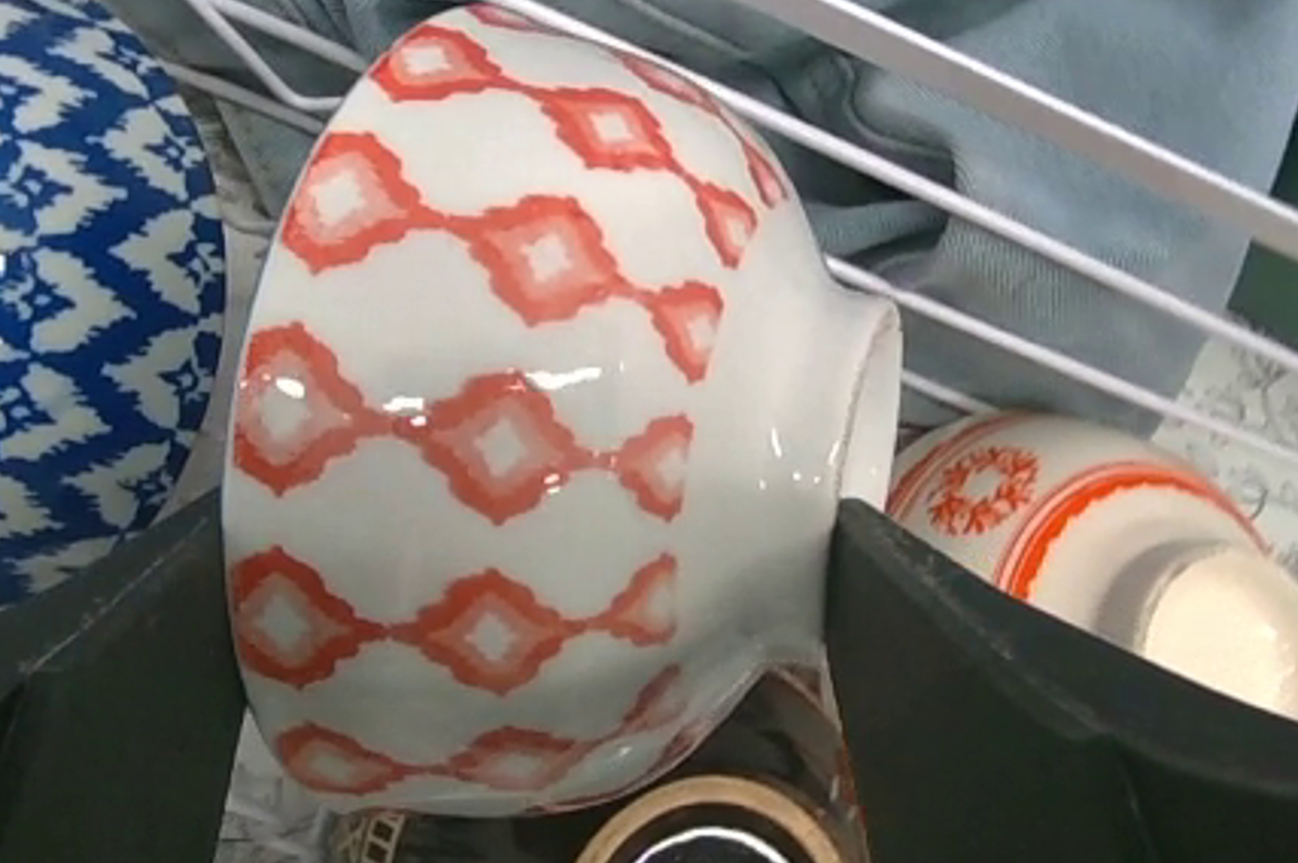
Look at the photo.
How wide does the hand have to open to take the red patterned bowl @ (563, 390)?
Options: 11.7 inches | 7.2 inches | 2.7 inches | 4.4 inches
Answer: 2.7 inches
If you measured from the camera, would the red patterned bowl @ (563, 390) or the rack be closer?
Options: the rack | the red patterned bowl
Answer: the red patterned bowl
